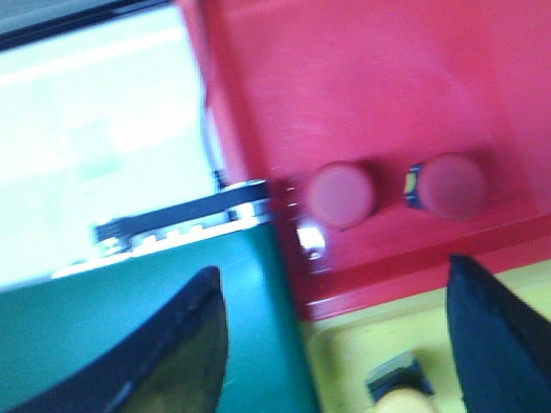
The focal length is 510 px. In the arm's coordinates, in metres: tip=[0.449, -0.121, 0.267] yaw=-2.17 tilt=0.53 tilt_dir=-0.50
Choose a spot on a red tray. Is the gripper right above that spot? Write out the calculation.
Red tray: at (383, 46)
Spot straight below the gripper: (364, 265)
Offset right in the image ~ 0.019 m
Offset up in the image ~ 0.152 m
Image right, in the arm's axes = (cos(yaw), sin(yaw)) = (cos(-2.17), sin(-2.17)) = (-0.564, -0.826)
Image up, in the arm's axes = (-sin(yaw), cos(yaw)) = (0.826, -0.564)
Move = offset right * image right + offset up * image up = 0.019 * (-0.564, -0.826) + 0.152 * (0.826, -0.564) = (0.115, -0.101) m
New position = tip + move = (0.449, -0.121) + (0.115, -0.101) = (0.564, -0.222) m
Distance to move = sqrt(0.115**2 + (-0.101)**2) = 0.153 m
Lined up (within 0.02 m)? 0.153 >= 0.02, so no
